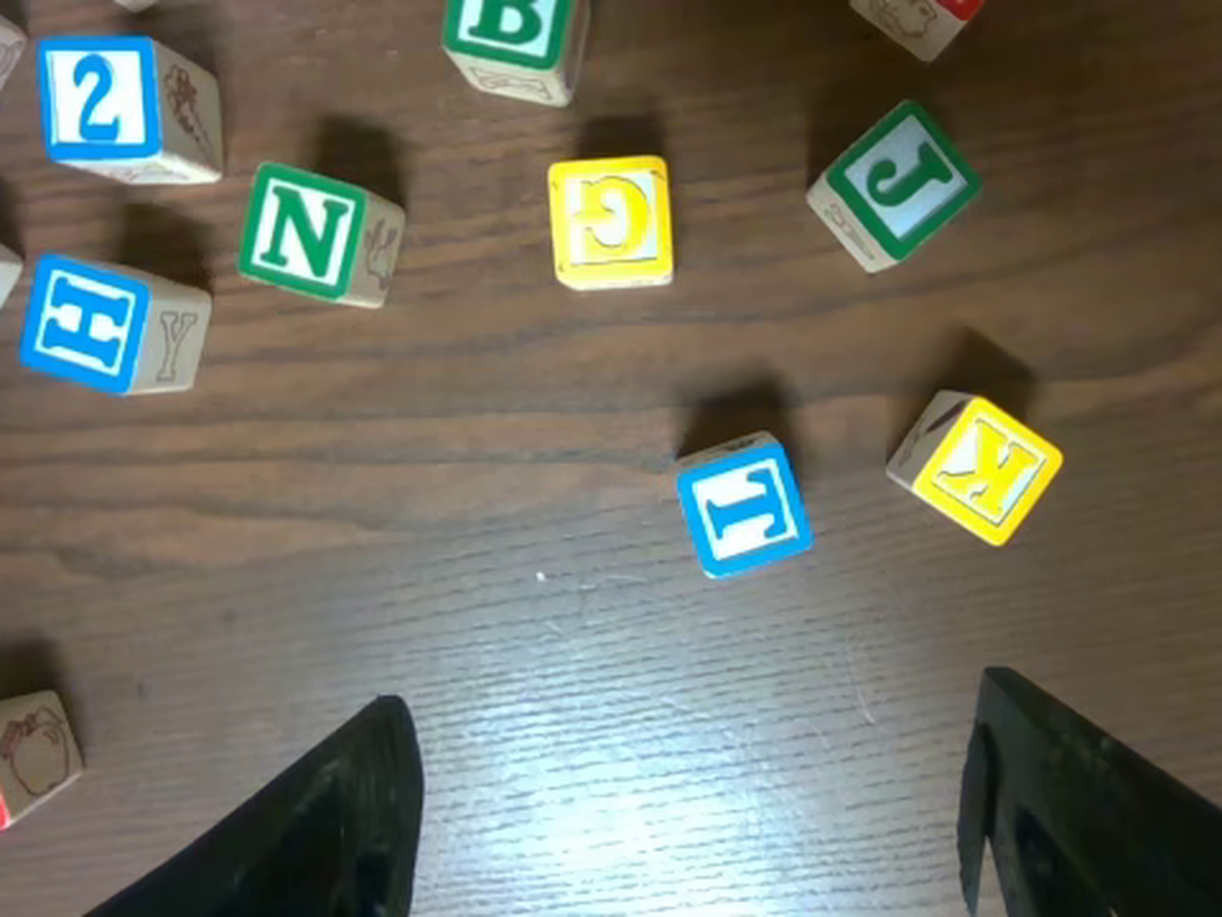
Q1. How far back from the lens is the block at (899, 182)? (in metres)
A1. about 0.208 m

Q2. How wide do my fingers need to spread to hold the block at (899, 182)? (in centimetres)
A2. about 3.7 cm

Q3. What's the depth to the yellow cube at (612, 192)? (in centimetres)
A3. about 20.9 cm

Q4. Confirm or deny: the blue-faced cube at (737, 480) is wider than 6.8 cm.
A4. no

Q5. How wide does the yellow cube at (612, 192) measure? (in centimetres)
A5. about 3.0 cm

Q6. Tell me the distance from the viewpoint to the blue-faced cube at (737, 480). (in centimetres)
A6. about 21.7 cm

